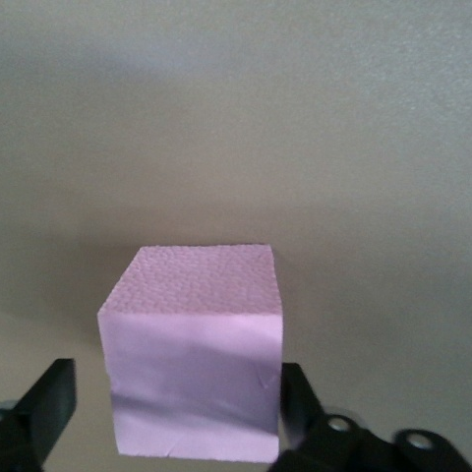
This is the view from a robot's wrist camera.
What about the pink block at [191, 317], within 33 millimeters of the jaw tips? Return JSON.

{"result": false}

